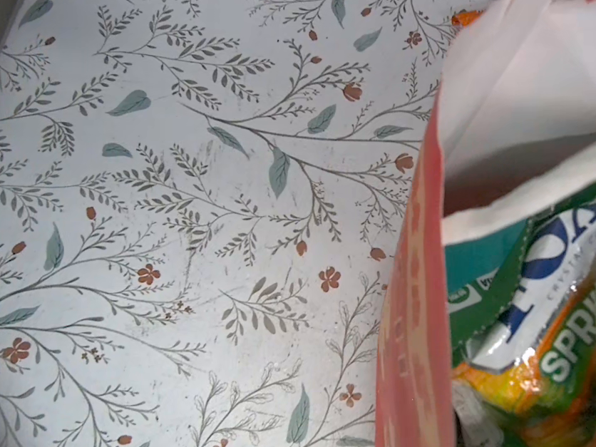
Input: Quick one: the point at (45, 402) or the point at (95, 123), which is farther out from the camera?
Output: the point at (95, 123)
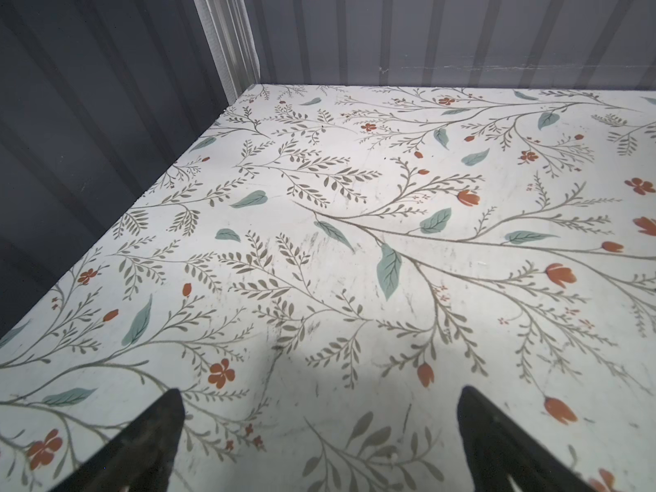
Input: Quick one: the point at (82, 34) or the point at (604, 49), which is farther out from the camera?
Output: the point at (604, 49)
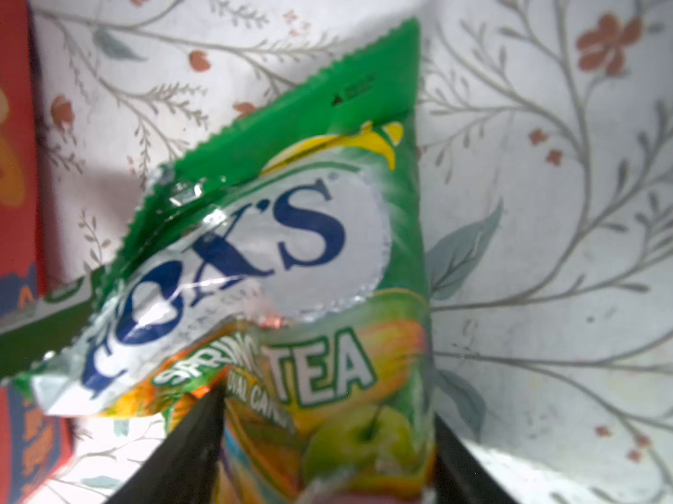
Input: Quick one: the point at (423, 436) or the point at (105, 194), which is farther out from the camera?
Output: the point at (105, 194)
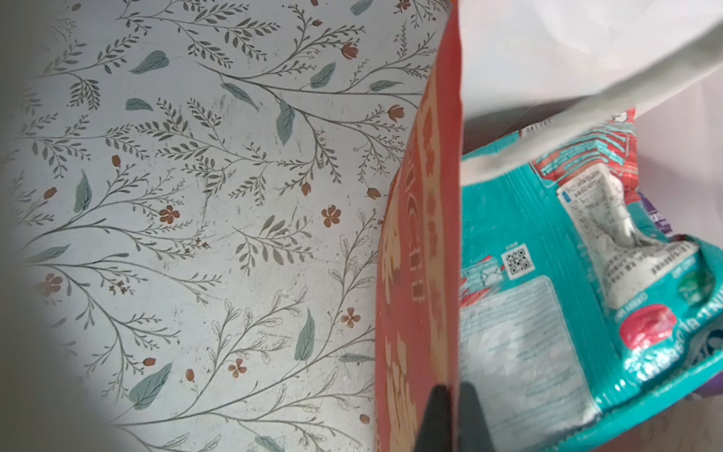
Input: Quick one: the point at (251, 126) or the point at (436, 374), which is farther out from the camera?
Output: the point at (251, 126)
